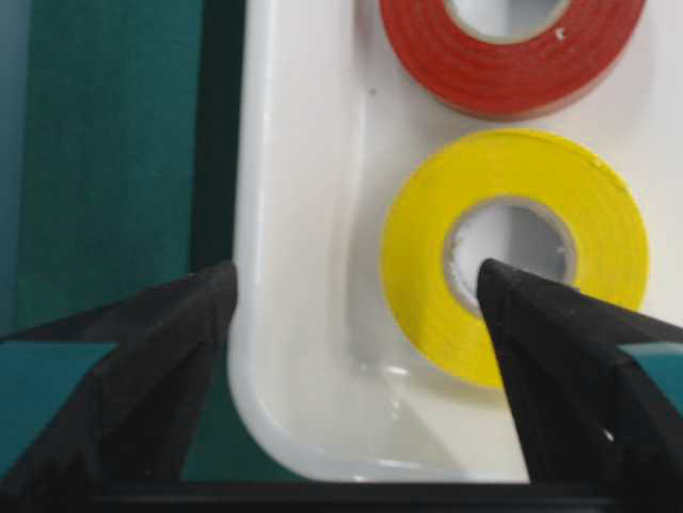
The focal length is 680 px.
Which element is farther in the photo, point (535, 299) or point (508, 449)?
point (508, 449)

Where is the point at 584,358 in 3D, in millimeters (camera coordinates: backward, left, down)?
(-105, -39, 16)

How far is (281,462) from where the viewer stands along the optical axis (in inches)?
7.43

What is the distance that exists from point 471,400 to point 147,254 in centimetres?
12.0

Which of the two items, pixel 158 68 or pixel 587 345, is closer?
pixel 587 345

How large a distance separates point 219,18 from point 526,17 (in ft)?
0.326

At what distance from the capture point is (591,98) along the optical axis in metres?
0.197

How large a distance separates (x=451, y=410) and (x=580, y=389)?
0.101 m

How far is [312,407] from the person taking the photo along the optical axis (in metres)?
0.200

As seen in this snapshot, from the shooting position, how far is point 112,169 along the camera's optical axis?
9.49 inches

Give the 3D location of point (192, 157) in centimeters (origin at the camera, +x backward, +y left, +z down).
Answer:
(-23.2, 4.7, -3.2)

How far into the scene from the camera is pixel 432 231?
0.192 m

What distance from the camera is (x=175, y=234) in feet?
0.772

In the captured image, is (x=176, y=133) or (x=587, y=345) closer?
(x=587, y=345)

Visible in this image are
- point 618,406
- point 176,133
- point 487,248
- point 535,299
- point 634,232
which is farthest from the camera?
point 176,133

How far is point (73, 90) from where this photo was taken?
245 millimetres

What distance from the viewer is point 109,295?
243mm

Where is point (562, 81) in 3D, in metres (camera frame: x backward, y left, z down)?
(-0.180, -0.062, -0.045)

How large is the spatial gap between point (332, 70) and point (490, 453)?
119 mm

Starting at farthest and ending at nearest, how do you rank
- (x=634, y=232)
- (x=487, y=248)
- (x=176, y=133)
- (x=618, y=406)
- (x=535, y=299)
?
(x=176, y=133) → (x=487, y=248) → (x=634, y=232) → (x=535, y=299) → (x=618, y=406)

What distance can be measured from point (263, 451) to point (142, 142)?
114 mm

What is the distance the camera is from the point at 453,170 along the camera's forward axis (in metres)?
0.190

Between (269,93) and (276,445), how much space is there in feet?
0.313
